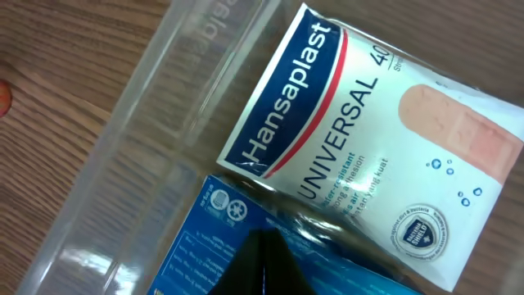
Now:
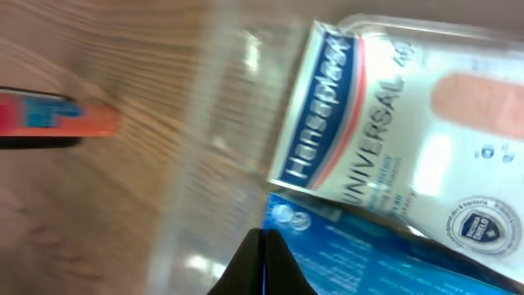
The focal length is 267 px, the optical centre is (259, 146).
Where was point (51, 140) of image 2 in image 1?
out of view
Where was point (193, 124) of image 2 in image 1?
[124, 116]
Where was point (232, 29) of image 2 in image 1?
[186, 13]
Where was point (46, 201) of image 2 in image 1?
out of view
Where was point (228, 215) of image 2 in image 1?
[161, 228]
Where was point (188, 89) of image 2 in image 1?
[122, 73]
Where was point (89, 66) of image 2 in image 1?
out of view
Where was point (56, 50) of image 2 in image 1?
out of view
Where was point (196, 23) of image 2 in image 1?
out of view
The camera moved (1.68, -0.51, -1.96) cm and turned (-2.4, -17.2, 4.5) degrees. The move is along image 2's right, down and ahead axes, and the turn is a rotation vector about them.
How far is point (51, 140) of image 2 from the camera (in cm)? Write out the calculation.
Match in image 1: out of view, so can't triangulate
Depth by eye ≈ 23.0 cm
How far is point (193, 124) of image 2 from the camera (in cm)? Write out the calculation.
Match in image 1: (124, 116)
Lens distortion: small
With the camera's turn undone = (124, 116) rotated by (2.4, 17.2, -4.5) degrees = (211, 115)
Shift in x = 211 − 193 = 18 px
Pixels from centre = 211 − 259 = -48 px
Depth = (focal length × move right − pixels from centre × move ahead) / shift = (267 × 1.68 − (-48) × (-1.96)) / 18 = (448.56 − 94.08) / 18 = 354.48 / 18 = 19.7 cm
